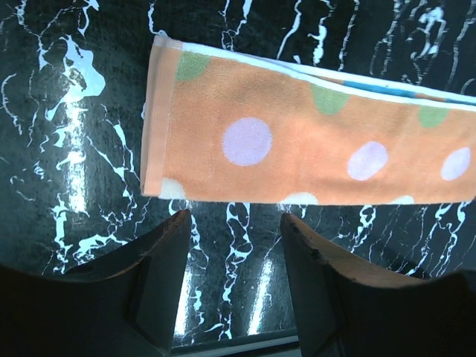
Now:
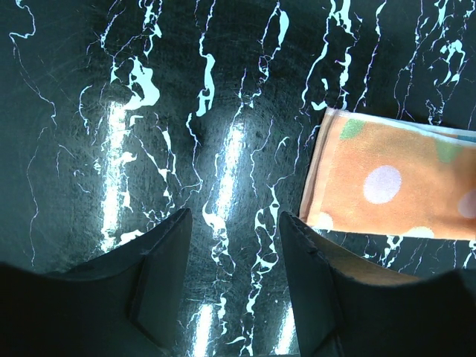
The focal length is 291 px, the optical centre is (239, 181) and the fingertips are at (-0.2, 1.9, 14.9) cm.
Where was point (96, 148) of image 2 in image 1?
[34, 149]
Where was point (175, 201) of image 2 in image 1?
[136, 201]
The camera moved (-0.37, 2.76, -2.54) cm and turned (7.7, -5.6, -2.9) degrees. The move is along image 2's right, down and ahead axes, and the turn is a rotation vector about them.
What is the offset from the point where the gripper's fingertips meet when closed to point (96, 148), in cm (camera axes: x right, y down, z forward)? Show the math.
Same point in image 1: (34, 149)
Lens distortion: small
Corrected for the turn = (34, 149) rotated by (-7.7, 5.6, 2.9) degrees = (76, 180)
Parallax in y = 180 - 148 = 32 px
Pixels from centre = 180 - 181 = -1 px
Depth = (focal length * move down - pixels from centre * move ahead) / parallax = (291 * 2.76 - (-1) * (-2.54)) / 32 = (803.16 - 2.54) / 32 = 800.62 / 32 = 25.0 cm
Right of the camera = (x - centre x) * depth / focal length = (96 - 239) * 25.0 / 291 = -12.3 cm
Down from the camera = (y - centre y) * depth / focal length = (148 - 181) * 25.0 / 291 = -2.8 cm
From the fingertips = (right, down, depth) - fingertips = (-12.3, -2.8, 25.0) - (-0.2, 1.9, 14.9) = (-12.1, -4.7, 10.1) cm
Between the fingers? no
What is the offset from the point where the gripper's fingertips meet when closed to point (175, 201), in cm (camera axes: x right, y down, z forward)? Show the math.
Same point in image 1: (136, 201)
Lens distortion: small
Corrected for the turn = (136, 201) rotated by (-7.7, 5.6, 2.9) degrees = (164, 235)
Parallax in y = 235 - 201 = 34 px
Pixels from centre = 235 - 181 = 54 px
Depth = (focal length * move down - pixels from centre * move ahead) / parallax = (291 * 2.76 - 54 * (-2.54)) / 34 = (803.16 - (-137.16)) / 34 = 940.32 / 34 = 27.7 cm
Right of the camera = (x - centre x) * depth / focal length = (175 - 239) * 27.7 / 291 = -6.1 cm
Down from the camera = (y - centre y) * depth / focal length = (201 - 181) * 27.7 / 291 = 1.9 cm
From the fingertips = (right, down, depth) - fingertips = (-6.1, 1.9, 27.7) - (-0.2, 1.9, 14.9) = (-5.9, 0.0, 12.8) cm
Between the fingers? no
